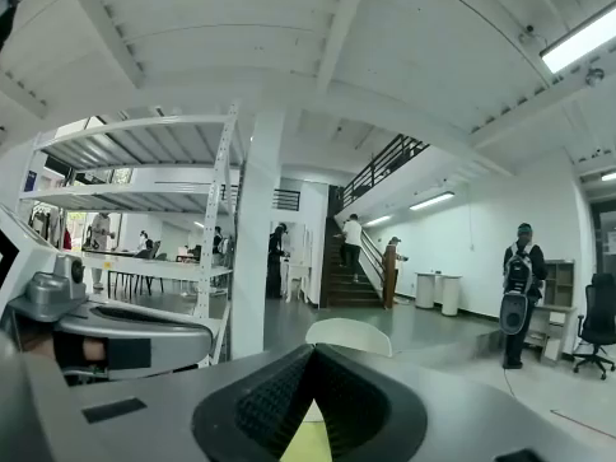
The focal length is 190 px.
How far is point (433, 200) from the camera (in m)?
3.285
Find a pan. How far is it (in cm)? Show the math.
Location: (349, 335)
Edges: (309, 327), (390, 341)
Size in the image = sqrt((390 - 309)^2 + (341 - 327)^2) = 82 px
Actual size ≈ 30.9 cm
Depth = focal length * actual size / size in the image = 190 * 30.9 / 82 = 71.6 cm
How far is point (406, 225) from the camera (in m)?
4.695
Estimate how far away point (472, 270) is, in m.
2.836
